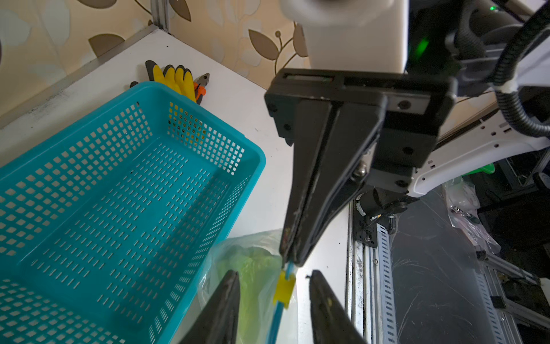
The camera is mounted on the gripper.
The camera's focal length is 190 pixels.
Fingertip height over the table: 29.4 cm
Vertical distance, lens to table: 39.5 cm
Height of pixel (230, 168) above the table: 2.7 cm
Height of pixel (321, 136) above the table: 32.7 cm
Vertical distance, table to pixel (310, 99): 32.8 cm
